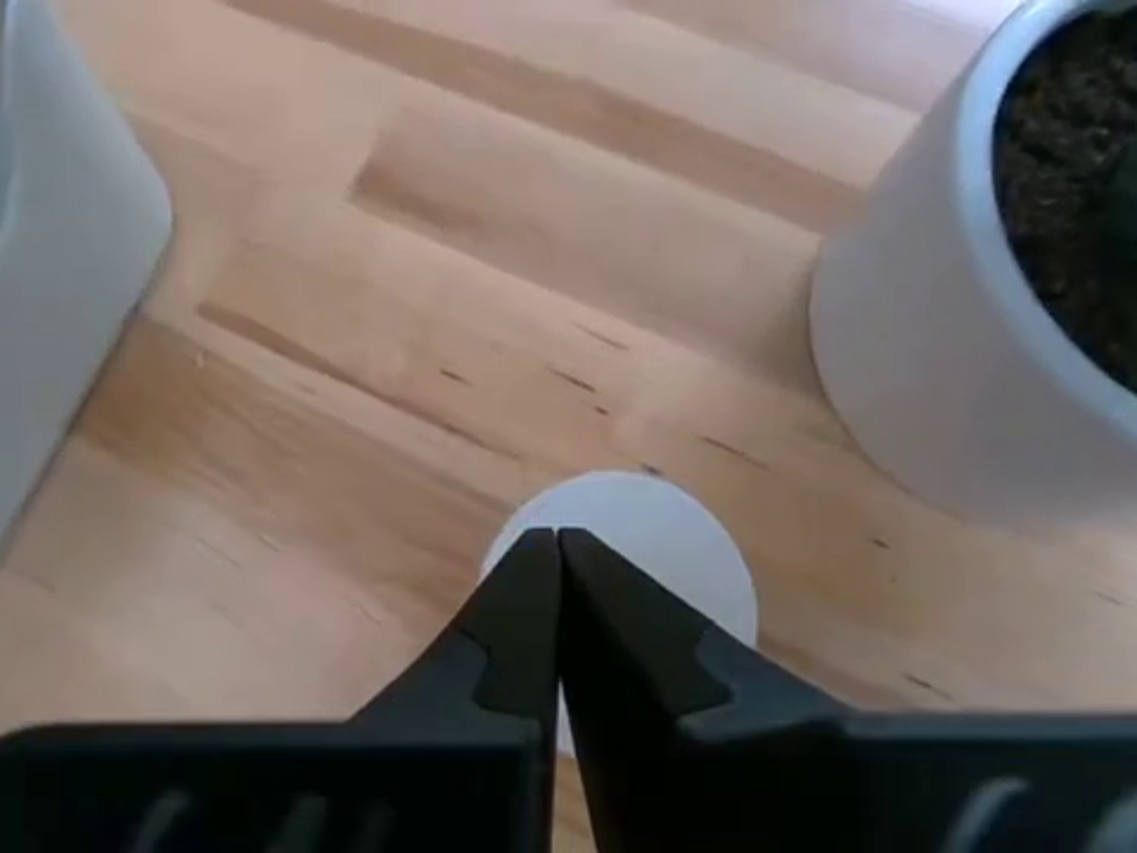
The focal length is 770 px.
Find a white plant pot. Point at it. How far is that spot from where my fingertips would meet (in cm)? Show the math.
Where the fingertips would meet: pixel (567, 560), depth ≈ 10.9 cm
White plant pot: pixel (984, 413), depth ≈ 14.3 cm
Forward = object depth - fingertip depth = 14.3 - 10.9 = 3.4 cm
Right of the fingertips ≈ 8.2 cm
Down from the fingertips ≈ -2.1 cm
Straight-line distance = √(forward² + right² + down²) = √(3.4² + 8.2² + (-2.1)²) = 9.1 cm
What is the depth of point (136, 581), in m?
0.195
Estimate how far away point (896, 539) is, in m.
0.184
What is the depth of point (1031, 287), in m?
0.132
